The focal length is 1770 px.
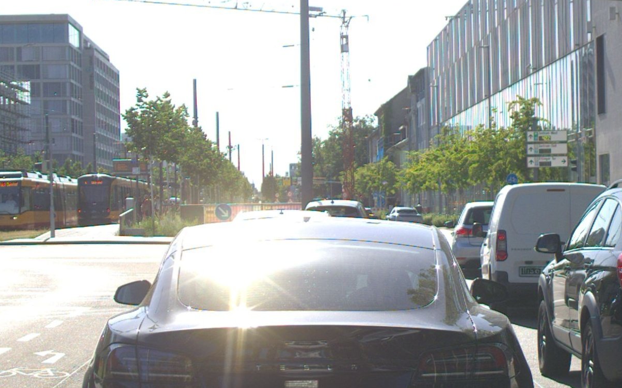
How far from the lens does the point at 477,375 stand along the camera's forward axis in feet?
22.4

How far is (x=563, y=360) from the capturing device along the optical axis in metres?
15.6

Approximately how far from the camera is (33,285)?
1189 inches

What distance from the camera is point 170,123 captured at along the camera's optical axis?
2875 inches

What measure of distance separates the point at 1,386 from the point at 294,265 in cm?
837

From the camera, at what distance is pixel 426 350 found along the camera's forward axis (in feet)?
22.3

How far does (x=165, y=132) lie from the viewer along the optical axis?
73.8 m

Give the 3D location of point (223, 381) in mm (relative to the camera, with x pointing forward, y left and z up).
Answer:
(6637, 327, -700)

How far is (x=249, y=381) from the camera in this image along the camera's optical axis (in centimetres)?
666

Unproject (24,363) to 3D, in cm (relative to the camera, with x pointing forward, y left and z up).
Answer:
(1679, 272, -159)

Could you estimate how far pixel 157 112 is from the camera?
73.1 meters

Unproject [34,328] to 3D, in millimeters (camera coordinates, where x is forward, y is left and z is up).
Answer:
(21077, 3290, -1592)

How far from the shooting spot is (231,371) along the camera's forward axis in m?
6.83
